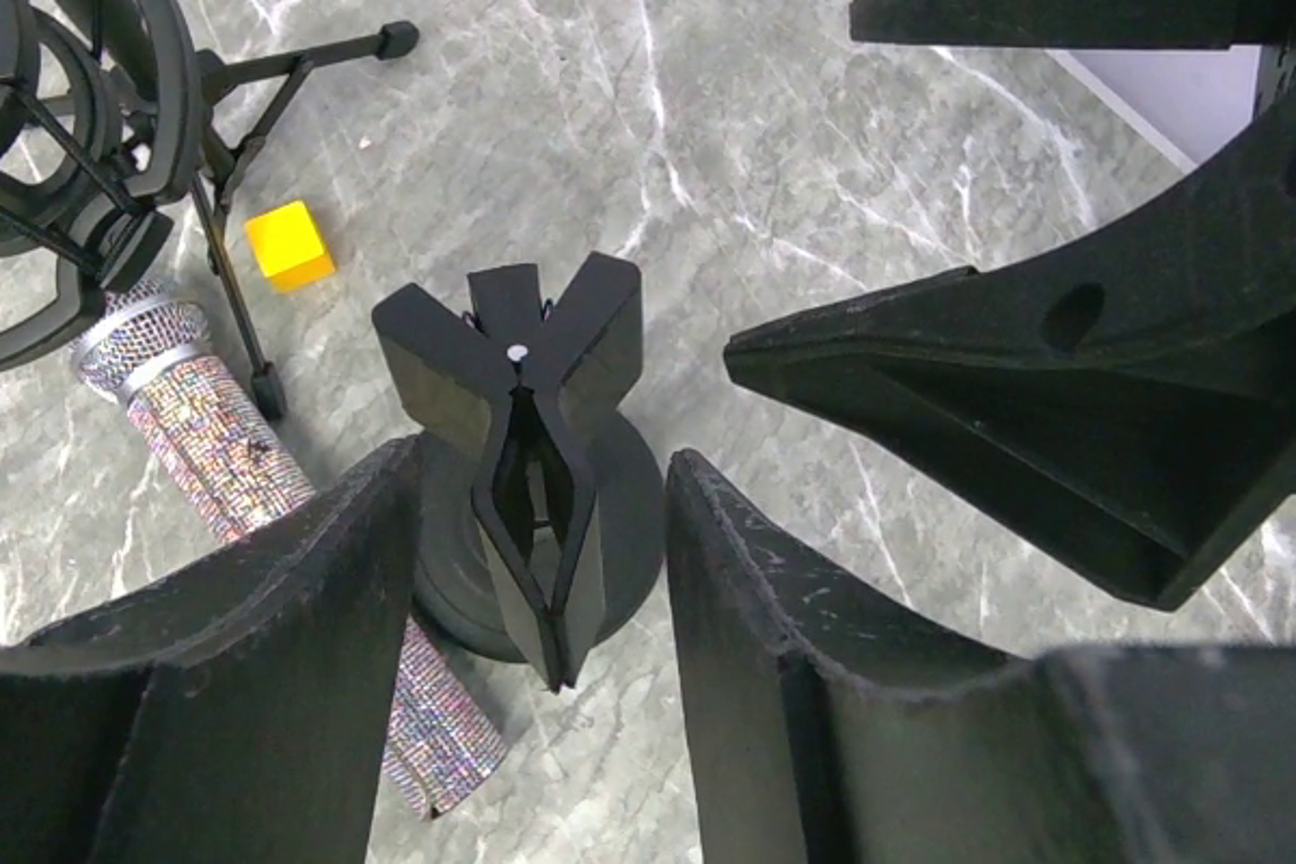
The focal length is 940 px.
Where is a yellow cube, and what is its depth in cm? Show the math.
Location: (288, 243)
Edges: (272, 210), (306, 285)
Apparent span = sqrt((306 - 272)**2 + (285 - 210)**2) = 82 px
True span ~ 3.3 cm
Distance from the camera = focal length * true span / apparent span = 940 * 3.3 / 82 = 37.8 cm
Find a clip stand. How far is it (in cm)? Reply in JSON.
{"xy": [528, 411], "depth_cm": 15.9}
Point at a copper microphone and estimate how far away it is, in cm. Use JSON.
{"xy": [245, 454], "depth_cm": 33.5}
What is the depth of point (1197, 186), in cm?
9.3
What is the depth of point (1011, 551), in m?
0.384
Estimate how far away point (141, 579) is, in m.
0.361
